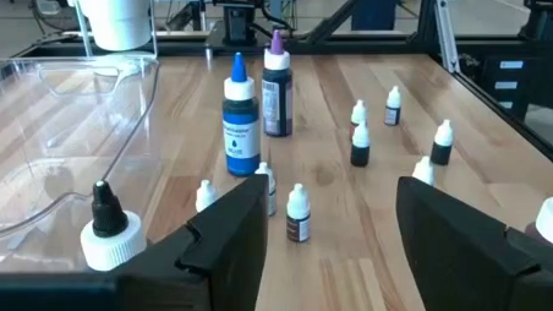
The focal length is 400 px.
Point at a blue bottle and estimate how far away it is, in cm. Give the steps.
Pixel: (240, 104)
Endpoints: (223, 115), (259, 113)
Size in pixels = √((259 - 223)² + (115 - 113)²) = 36 px
Real size ≈ 3.3 cm
Depth = focal length · real size / size in pixels = 400 · 3.3 / 36 = 36.7 cm
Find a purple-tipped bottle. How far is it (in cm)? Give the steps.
Pixel: (278, 75)
Endpoints: (277, 31), (277, 136)
Size in pixels = 136 - 31 = 105 px
Real size ≈ 11.9 cm
Depth = focal length · real size / size in pixels = 400 · 11.9 / 105 = 45.3 cm
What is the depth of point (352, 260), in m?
0.293
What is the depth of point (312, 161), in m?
0.416
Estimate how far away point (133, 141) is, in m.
0.453
